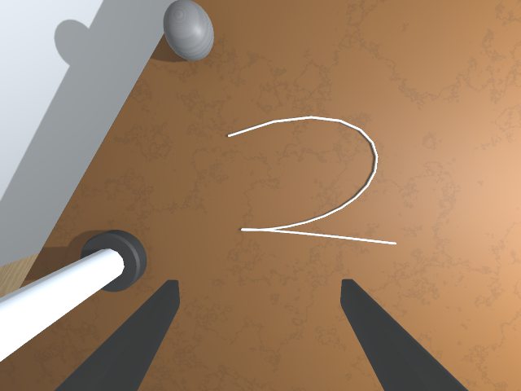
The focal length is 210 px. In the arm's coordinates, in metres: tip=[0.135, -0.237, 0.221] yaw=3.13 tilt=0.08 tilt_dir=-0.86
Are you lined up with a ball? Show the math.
Ball: at (188, 29)
Spot straight below the gripper: (268, 204)
Offset right in the picture ≈ -0.084 m
Offset up in the picture ≈ 0.200 m
Picture right, in the arm's axes = (cos(yaw), sin(yaw)) = (cos(3.13), sin(3.13)) = (-1.000, 0.012)
Picture up, in the arm's axes = (-sin(yaw), cos(yaw)) = (-0.012, -1.000)
Move = offset right × picture right + offset up × picture up = -0.084 × (-1.000, 0.012) + 0.200 × (-0.012, -1.000) = (0.082, -0.201) m
New position = tip + move = (0.135, -0.237) + (0.082, -0.201) = (0.217, -0.438) m
Length of the move = √(0.082² + (-0.201)²) = 0.217 m
Lined up (within 0.02 m)? 0.217 ≥ 0.02, so no
